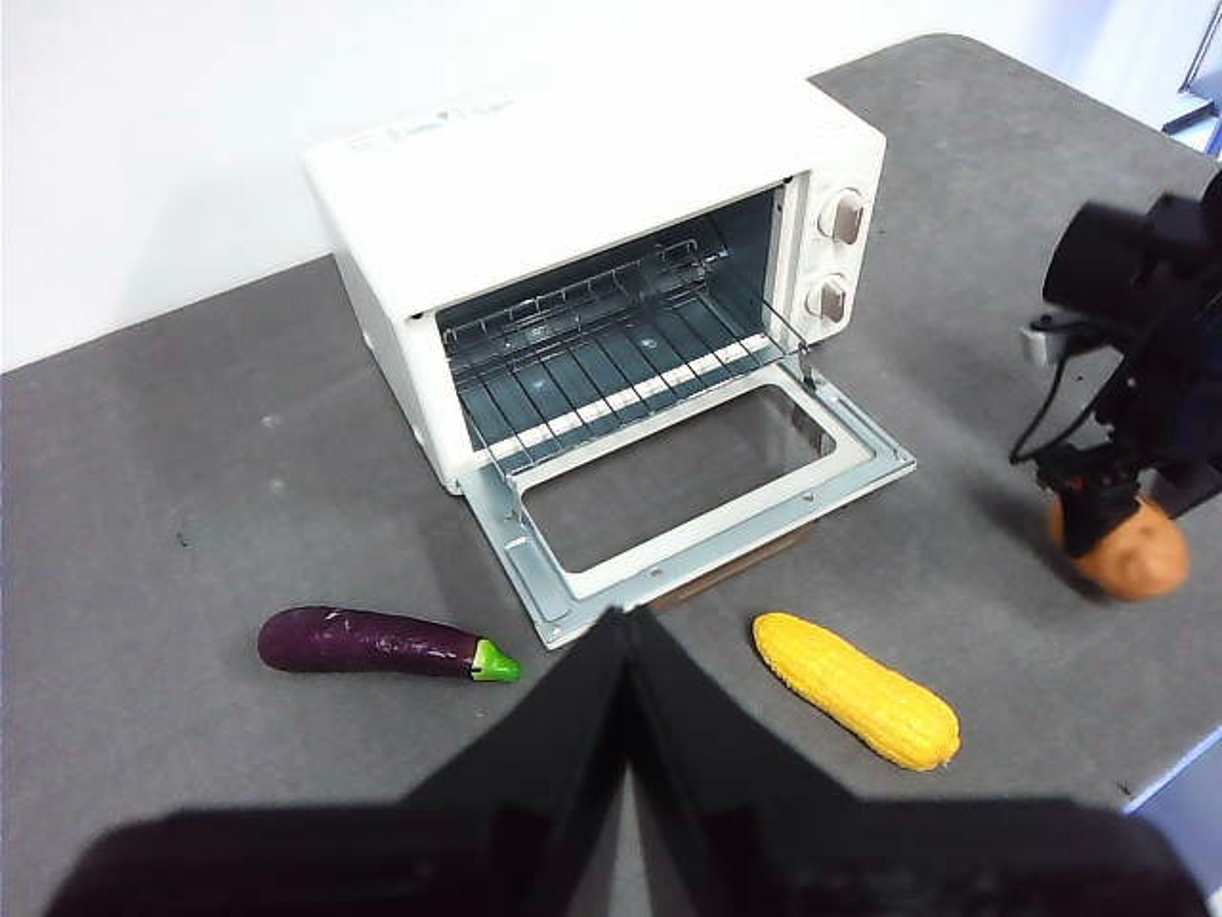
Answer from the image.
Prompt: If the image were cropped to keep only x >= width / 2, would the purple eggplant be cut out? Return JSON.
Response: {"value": "yes"}

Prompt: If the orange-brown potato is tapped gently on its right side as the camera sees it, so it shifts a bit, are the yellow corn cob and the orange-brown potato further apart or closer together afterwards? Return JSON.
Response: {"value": "closer together"}

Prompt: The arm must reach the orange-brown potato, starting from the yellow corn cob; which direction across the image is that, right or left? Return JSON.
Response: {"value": "right"}

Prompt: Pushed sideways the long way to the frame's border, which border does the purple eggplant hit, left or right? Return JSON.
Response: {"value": "right"}

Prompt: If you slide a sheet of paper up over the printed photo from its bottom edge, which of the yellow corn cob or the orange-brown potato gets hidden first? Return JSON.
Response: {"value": "the yellow corn cob"}

